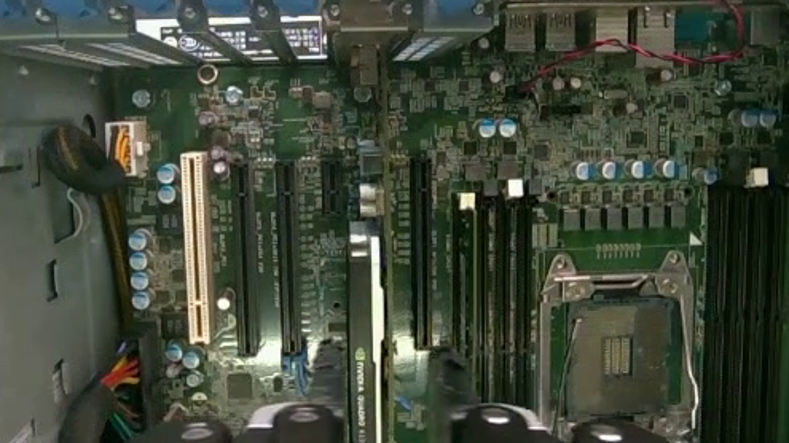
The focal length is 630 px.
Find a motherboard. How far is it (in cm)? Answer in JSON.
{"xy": [517, 207], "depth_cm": 29.3}
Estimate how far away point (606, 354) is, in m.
0.303
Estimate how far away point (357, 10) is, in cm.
17.7
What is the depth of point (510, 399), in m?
0.301
